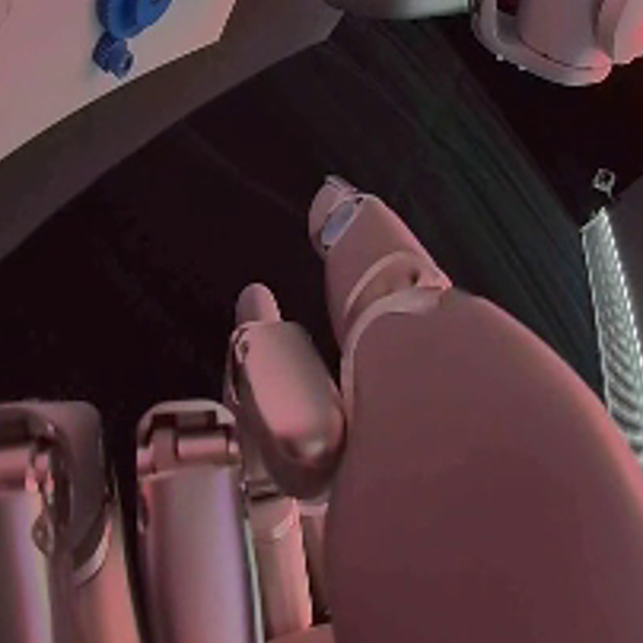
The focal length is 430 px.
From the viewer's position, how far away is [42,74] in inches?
8.25

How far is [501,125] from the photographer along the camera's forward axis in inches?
99.90

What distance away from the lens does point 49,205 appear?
31.7cm

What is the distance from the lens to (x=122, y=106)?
13.11 inches

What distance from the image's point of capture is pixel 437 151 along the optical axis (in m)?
1.60

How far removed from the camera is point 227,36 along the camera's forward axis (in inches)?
16.46

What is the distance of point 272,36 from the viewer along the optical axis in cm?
52.9

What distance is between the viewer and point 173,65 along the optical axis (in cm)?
36.6

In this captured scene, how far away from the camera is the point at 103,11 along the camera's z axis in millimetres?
213
